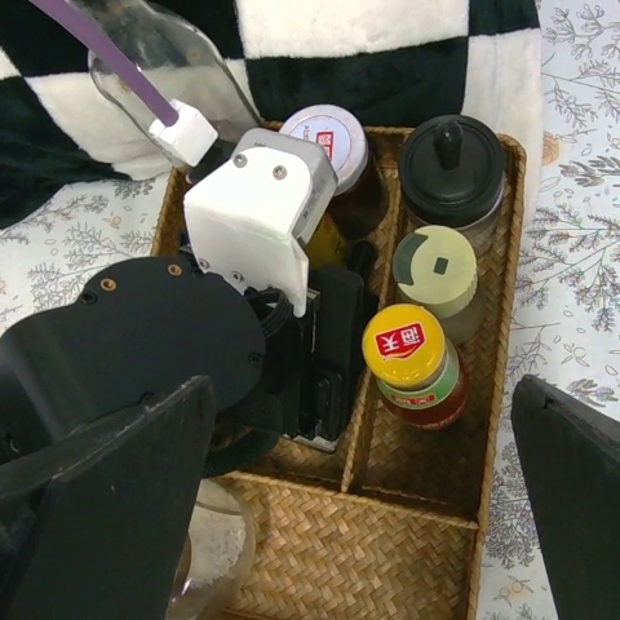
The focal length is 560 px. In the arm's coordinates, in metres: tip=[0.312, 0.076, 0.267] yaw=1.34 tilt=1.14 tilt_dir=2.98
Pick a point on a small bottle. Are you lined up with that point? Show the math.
Small bottle: pixel (324, 125)
Spot straight below the gripper: (421, 434)
Gap right in the image ≈ -0.049 m
Gap up in the image ≈ 0.188 m
Image right, in the arm's axes = (cos(yaw), sin(yaw)) = (cos(1.34), sin(1.34)) = (0.229, 0.973)
Image up, in the arm's axes = (-sin(yaw), cos(yaw)) = (-0.973, 0.229)
Move = gap right × image right + gap up × image up = -0.049 × (0.229, 0.973) + 0.188 × (-0.973, 0.229) = (-0.194, -0.005) m
New position = tip + move = (0.312, 0.076) + (-0.194, -0.005) = (0.118, 0.071) m
Length of the move = √((-0.194)² + (-0.005)²) = 0.194 m
Lined up (within 0.02 m)? 0.194 ≥ 0.02, so no
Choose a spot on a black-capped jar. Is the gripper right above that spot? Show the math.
Black-capped jar: pixel (451, 154)
Spot straight below the gripper: (421, 434)
Gap right in the image ≈ 0.029 m
Gap up in the image ≈ 0.144 m
Image right, in the arm's axes = (cos(yaw), sin(yaw)) = (cos(1.34), sin(1.34)) = (0.229, 0.973)
Image up, in the arm's axes = (-sin(yaw), cos(yaw)) = (-0.973, 0.229)
Move = gap right × image right + gap up × image up = 0.029 × (0.229, 0.973) + 0.144 × (-0.973, 0.229) = (-0.133, 0.061) m
New position = tip + move = (0.312, 0.076) + (-0.133, 0.061) = (0.179, 0.137) m
Length of the move = √((-0.133)² + 0.061²) = 0.146 m
Lined up (within 0.02 m)? 0.146 ≥ 0.02, so no
